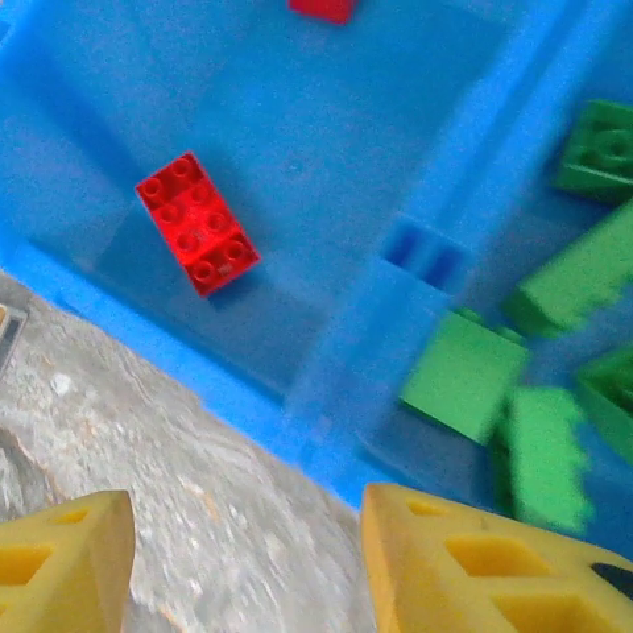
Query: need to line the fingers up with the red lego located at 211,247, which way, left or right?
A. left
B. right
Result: A
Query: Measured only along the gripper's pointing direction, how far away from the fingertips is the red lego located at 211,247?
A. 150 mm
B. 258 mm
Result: A
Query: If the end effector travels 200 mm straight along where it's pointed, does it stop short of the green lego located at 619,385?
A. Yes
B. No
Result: B
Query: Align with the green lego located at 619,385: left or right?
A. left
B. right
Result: B
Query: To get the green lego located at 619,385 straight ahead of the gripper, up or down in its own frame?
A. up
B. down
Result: B
